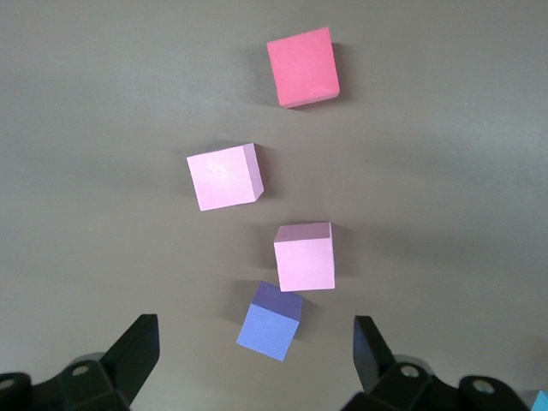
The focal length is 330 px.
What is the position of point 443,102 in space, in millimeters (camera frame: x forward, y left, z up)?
(360, -182, 117)

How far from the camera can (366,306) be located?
0.433 metres

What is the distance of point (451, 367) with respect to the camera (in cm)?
44.1

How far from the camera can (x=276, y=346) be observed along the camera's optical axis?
396 millimetres

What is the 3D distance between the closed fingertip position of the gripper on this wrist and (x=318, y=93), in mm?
238

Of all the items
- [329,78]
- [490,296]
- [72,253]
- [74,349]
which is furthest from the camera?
[74,349]

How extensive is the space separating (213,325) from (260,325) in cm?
11.0

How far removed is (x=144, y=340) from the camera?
0.135 metres

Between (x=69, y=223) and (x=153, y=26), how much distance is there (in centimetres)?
28.3

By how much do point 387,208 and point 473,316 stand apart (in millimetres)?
182

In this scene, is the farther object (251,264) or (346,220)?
(251,264)

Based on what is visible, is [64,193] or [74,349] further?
[74,349]

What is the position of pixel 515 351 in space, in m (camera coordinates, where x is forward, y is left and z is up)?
(0.424, -0.308, -0.183)

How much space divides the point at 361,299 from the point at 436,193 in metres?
0.161

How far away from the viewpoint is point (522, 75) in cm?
34.4

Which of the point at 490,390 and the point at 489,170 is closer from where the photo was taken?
the point at 490,390

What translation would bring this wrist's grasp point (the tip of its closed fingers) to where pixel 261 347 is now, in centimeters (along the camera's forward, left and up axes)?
(23.5, 0.8, -10.4)

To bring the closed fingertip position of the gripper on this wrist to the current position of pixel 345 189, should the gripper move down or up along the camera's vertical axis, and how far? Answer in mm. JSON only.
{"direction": "up", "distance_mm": 86}

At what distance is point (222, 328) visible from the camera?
470 mm

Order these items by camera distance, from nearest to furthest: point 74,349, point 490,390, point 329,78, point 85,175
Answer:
point 490,390 < point 329,78 < point 85,175 < point 74,349

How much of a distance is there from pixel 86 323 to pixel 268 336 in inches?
11.77

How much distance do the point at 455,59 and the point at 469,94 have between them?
40 mm

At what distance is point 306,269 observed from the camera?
1.201ft

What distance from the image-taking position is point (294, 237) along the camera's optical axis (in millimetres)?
371

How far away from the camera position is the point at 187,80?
1.278ft

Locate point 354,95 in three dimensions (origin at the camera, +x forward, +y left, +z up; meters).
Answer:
(0.370, -0.087, 0.127)

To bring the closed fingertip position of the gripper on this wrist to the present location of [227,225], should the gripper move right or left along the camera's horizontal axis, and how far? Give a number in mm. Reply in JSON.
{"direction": "left", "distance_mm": 53}
